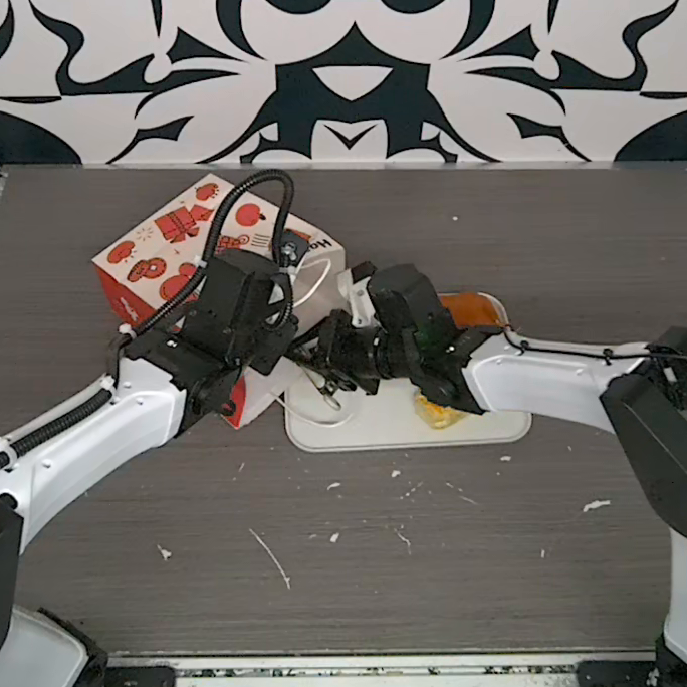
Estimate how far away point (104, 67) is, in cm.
113.2
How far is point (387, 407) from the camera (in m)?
0.949
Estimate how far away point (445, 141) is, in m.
1.248
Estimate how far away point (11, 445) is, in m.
0.476
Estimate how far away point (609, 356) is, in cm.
58.5
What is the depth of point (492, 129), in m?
1.228
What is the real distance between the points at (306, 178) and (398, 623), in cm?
70.3
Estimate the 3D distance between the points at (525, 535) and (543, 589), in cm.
5.9
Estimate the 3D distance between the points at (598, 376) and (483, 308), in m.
0.461
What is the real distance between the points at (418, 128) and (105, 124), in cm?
50.1
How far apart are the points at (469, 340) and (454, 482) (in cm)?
25.7
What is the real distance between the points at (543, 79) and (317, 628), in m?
0.827
